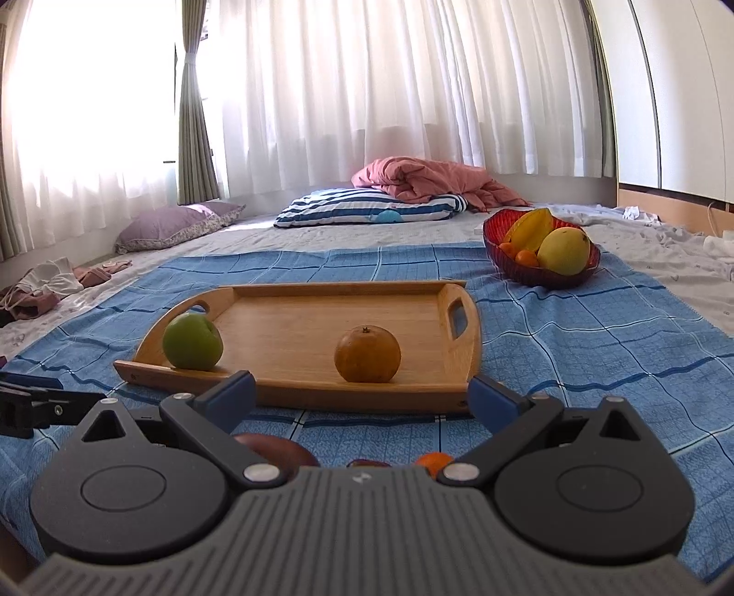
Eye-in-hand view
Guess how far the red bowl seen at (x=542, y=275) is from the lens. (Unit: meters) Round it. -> 0.47
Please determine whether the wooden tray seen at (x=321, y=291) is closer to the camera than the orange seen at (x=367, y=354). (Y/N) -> N
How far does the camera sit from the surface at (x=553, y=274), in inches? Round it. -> 18
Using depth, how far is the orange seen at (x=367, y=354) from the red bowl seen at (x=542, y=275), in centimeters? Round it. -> 34
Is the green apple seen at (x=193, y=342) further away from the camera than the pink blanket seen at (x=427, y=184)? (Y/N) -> N
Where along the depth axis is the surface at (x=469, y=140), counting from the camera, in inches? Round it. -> 61
